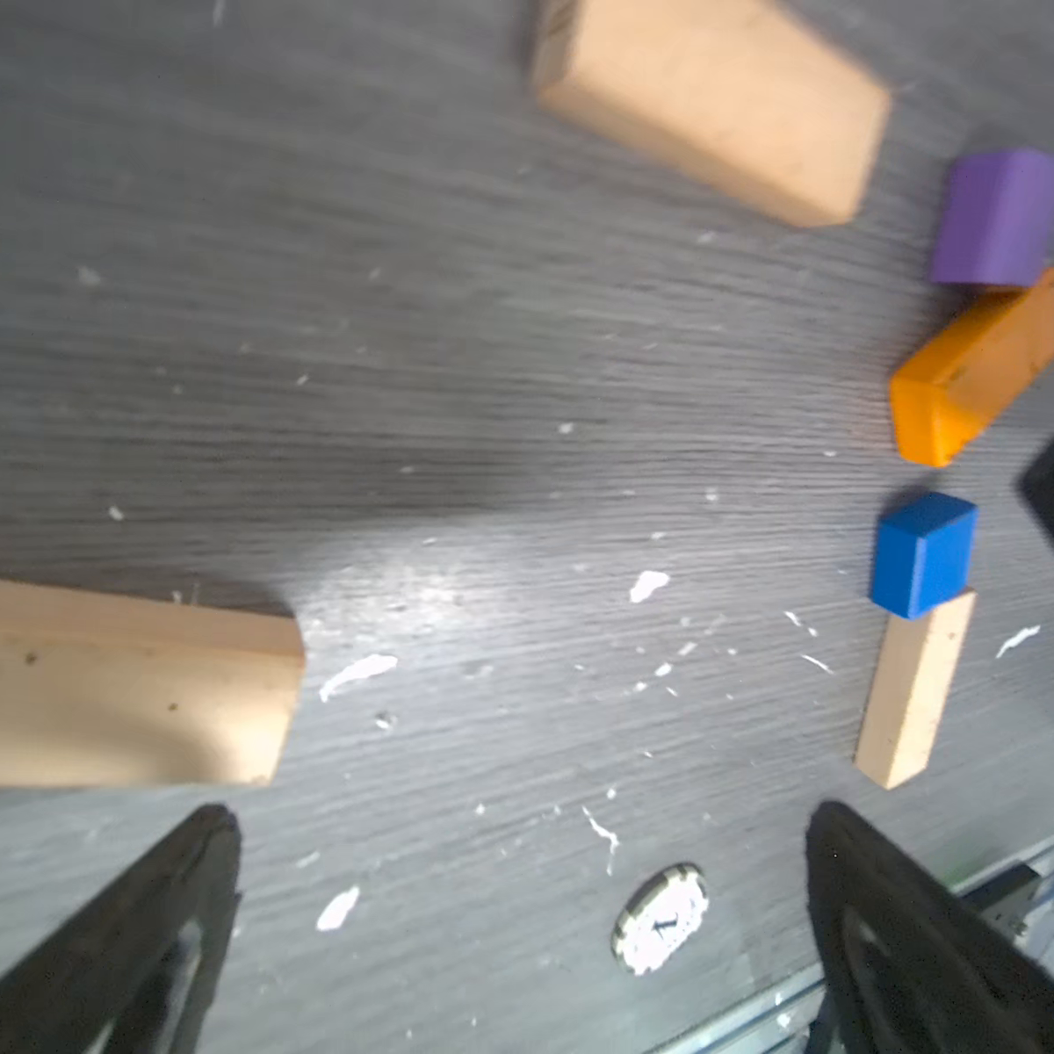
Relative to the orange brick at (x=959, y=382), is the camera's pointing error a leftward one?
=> Yes
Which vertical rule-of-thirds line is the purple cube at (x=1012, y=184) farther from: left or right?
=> Left
